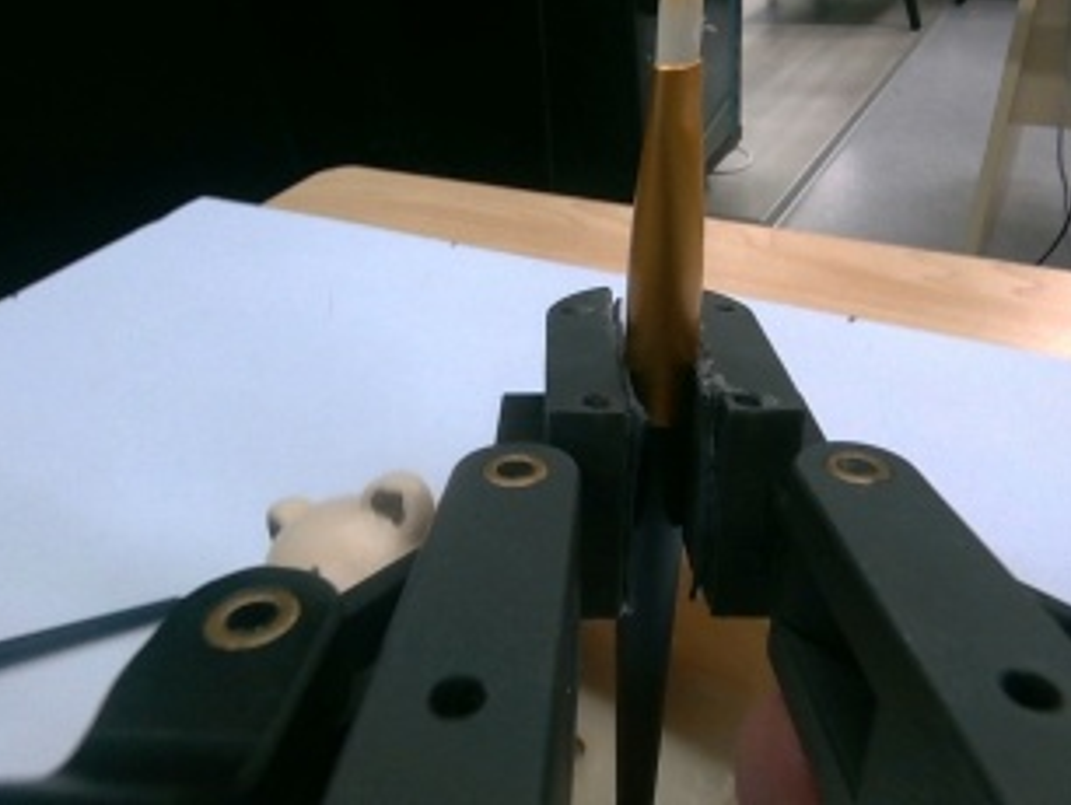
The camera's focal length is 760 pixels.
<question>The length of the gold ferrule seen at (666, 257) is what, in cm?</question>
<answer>Estimated 4.2 centimetres.</answer>
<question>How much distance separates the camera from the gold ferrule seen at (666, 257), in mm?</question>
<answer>Roughly 90 millimetres.</answer>
